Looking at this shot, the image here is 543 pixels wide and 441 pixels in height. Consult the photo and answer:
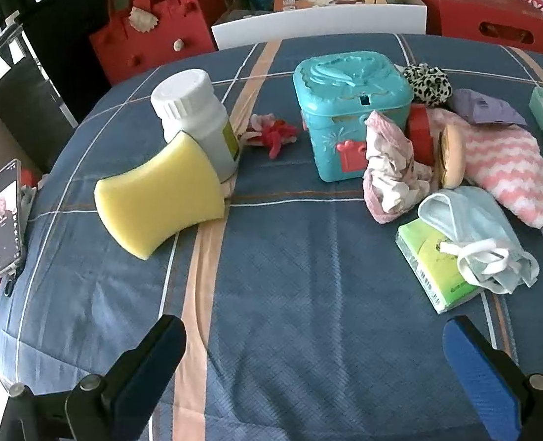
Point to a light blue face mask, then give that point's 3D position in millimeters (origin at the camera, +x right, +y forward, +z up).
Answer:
(472, 232), at (127, 162, -7)

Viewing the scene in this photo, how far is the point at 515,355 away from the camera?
13.3 centimetres

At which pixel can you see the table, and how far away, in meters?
[314,336], 0.181 meters

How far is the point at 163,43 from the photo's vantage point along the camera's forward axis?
0.539 meters

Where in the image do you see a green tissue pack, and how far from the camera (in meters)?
[433, 266], 0.165 meters

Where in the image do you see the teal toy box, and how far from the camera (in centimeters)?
(351, 111), 18.4 centimeters

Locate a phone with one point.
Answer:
[6,217]

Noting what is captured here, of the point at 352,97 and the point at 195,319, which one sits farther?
the point at 195,319

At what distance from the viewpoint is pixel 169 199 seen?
22.1 cm

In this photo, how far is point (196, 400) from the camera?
0.565ft

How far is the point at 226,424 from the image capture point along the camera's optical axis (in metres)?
0.158

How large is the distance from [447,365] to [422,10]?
1.837ft

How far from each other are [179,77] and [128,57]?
0.488m

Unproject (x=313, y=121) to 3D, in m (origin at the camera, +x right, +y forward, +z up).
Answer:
(0.028, 0.198, 0.068)

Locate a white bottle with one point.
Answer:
(198, 116)

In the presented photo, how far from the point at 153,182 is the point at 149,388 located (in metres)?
0.163

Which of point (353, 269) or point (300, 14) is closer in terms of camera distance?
point (353, 269)

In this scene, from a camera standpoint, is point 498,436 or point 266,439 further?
point 266,439

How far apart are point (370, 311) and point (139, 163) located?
0.967 feet

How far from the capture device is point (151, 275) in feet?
0.786

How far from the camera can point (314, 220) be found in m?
0.232

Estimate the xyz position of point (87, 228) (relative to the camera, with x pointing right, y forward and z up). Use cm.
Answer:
(-20.6, 29.3, -0.7)

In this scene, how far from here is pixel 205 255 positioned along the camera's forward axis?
9.38 inches
